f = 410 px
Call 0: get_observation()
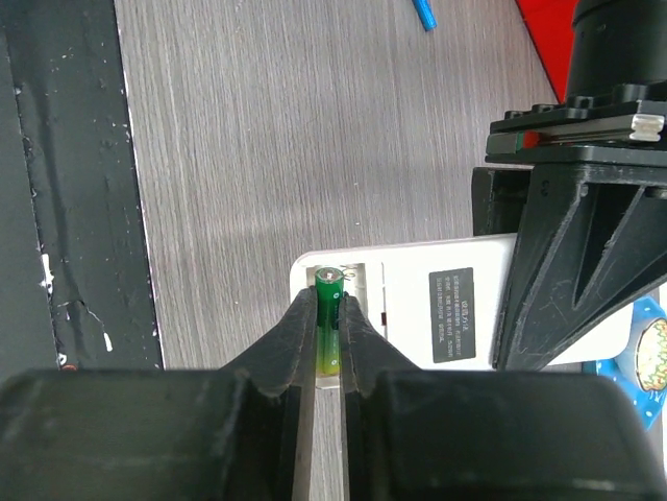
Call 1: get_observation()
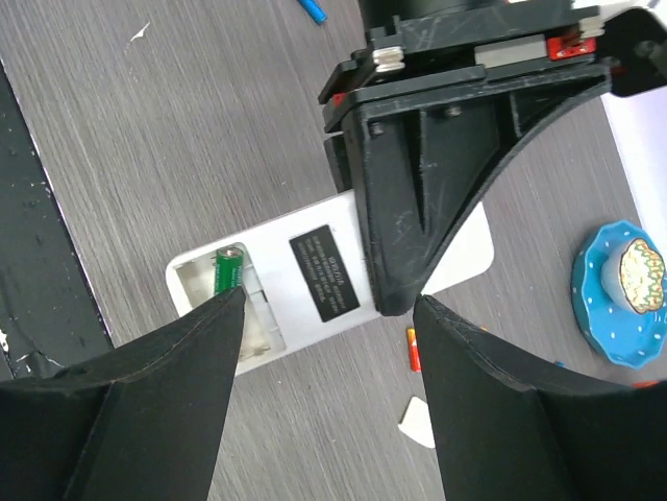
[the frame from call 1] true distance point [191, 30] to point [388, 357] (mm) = 346
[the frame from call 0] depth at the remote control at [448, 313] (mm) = 152
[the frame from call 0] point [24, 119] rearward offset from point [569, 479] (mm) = 216
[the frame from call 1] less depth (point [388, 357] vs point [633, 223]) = point [388, 357]
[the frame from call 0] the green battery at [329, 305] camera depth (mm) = 131
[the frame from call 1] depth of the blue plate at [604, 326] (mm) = 535
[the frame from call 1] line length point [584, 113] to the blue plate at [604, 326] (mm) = 300
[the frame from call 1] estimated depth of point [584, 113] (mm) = 580
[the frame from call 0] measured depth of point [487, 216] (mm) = 170
